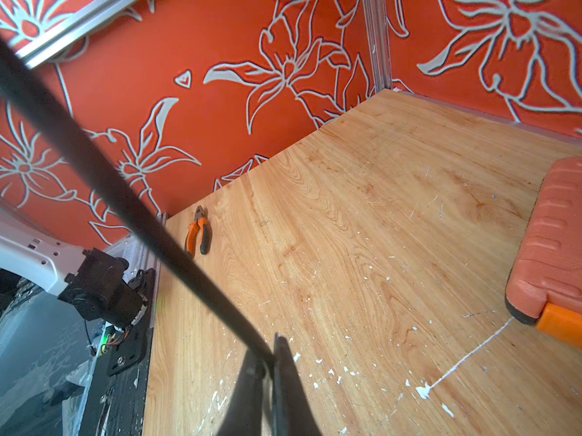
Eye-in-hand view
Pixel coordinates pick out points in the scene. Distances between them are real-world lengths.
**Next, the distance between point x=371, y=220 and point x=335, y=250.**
80 millimetres

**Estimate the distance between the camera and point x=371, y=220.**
433 millimetres

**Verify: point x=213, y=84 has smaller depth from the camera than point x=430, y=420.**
no

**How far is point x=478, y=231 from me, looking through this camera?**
363 millimetres

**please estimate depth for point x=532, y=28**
397 millimetres

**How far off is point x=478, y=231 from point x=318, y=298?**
238 millimetres

